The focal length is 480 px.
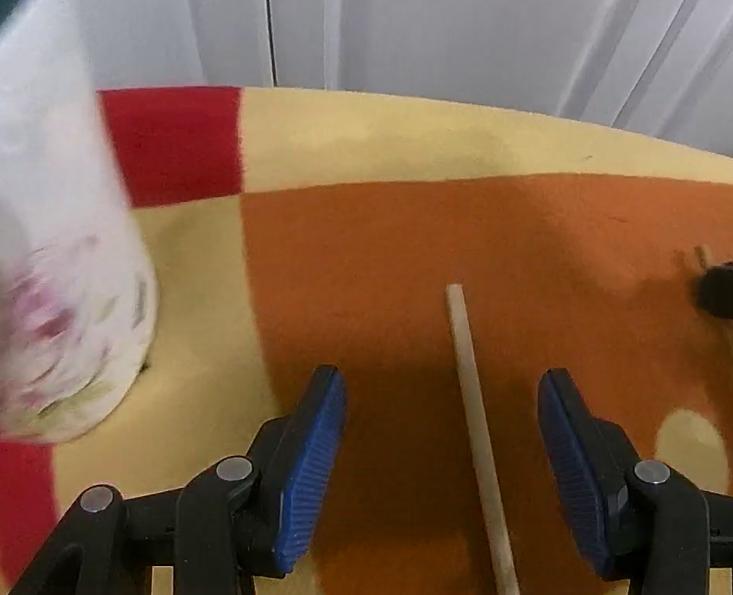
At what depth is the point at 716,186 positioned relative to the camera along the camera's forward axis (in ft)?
0.590

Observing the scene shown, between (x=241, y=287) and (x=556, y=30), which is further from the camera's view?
(x=556, y=30)

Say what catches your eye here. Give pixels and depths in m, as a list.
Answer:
- blanket [431,131]: 0.185 m
- thin wooden stick [486,475]: 0.131 m

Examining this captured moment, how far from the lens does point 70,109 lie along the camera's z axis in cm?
7.6

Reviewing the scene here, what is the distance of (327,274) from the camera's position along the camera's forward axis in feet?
0.516

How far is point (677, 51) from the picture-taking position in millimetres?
428

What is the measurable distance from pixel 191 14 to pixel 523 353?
1.576ft

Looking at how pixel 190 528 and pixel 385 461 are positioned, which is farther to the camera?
pixel 385 461

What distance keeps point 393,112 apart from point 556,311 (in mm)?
104

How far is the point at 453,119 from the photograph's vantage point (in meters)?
0.188

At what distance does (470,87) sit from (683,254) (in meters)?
0.427

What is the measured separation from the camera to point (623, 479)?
7.3cm

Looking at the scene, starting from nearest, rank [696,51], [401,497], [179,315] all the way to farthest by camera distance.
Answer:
[401,497], [179,315], [696,51]

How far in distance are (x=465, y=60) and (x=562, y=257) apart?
0.409 meters

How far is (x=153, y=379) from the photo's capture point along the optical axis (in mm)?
141

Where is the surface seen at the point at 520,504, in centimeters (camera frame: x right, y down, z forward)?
(4.3, 6.1, 12.7)

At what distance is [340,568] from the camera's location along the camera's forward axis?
0.119 m

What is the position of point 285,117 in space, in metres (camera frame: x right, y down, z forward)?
(-0.035, -0.073, 0.187)
